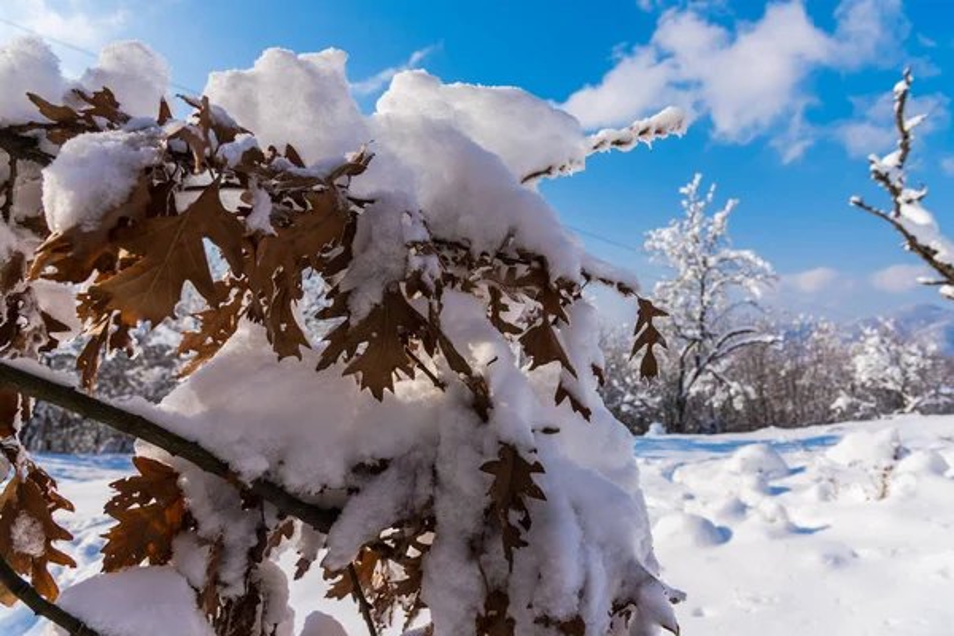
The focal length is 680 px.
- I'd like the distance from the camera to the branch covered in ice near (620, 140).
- The branch covered in ice near (620, 140) sits about 869 mm away.
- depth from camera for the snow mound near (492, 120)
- Around 826 mm.
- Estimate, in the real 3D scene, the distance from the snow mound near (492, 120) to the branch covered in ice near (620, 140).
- Approximately 171 mm.
